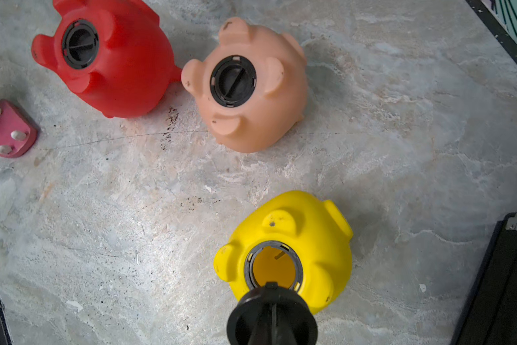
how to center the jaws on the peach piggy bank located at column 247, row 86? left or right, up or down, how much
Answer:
Shift it 2.0 centimeters left and 7.5 centimeters up.
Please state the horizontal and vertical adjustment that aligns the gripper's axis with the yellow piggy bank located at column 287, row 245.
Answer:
It's 1.4 centimeters right and 2.9 centimeters down.
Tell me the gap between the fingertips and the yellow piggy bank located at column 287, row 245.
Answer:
I estimate 8.5 centimeters.
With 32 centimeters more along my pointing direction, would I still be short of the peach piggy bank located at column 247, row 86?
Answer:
No
